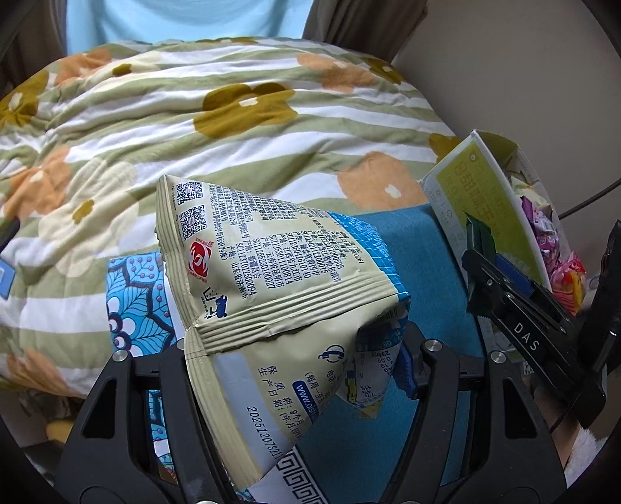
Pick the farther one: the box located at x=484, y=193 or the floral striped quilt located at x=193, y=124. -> The floral striped quilt.
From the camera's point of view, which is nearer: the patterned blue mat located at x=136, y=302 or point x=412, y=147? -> The patterned blue mat located at x=136, y=302.
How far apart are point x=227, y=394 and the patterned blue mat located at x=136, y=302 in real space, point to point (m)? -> 0.17 meters.
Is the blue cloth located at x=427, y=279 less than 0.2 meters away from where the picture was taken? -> No.
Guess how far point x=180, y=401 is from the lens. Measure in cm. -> 5 centimeters.
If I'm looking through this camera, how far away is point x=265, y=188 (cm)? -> 44 centimeters.
